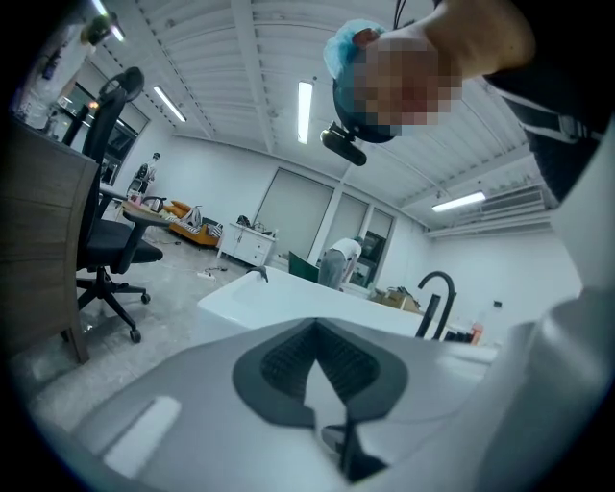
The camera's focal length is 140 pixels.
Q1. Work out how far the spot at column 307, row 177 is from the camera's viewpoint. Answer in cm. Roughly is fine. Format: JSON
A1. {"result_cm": 335}

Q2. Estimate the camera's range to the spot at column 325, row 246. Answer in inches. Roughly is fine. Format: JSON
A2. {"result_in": 133}

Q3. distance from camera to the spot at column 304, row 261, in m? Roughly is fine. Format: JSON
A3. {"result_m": 2.45}

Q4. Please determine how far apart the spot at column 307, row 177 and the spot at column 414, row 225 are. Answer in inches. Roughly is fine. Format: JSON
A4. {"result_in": 124}

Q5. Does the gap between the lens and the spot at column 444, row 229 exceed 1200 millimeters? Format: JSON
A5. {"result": true}

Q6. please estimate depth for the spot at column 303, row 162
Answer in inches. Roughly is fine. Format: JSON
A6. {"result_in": 121}

